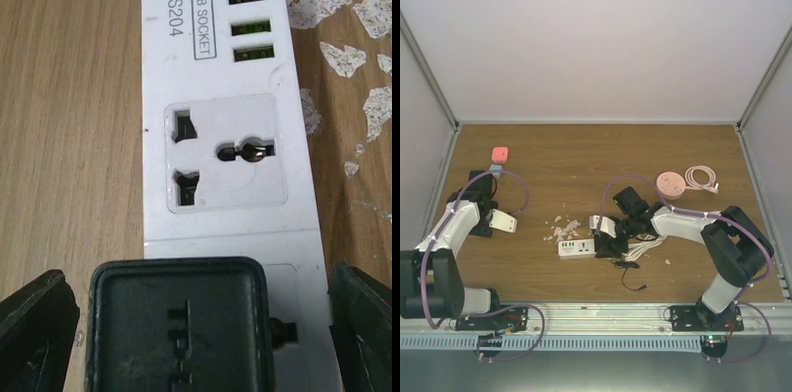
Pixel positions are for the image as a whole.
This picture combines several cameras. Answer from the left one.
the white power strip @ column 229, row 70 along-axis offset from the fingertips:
5 cm.
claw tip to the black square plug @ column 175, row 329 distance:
4 cm.
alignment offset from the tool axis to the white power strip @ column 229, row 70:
1 cm right, 4 cm up.
